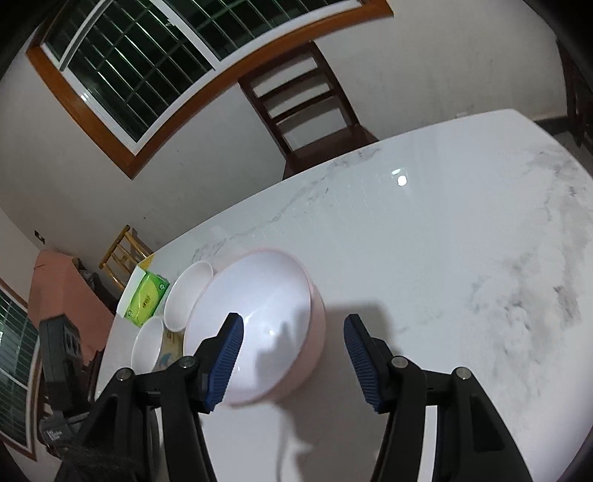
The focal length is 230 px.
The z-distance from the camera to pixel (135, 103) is 33.2 inches.
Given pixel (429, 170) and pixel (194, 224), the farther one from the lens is pixel (194, 224).
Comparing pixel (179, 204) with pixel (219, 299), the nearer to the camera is pixel (219, 299).
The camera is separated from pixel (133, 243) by 48.6 inches.
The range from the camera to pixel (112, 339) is 21.7 inches.
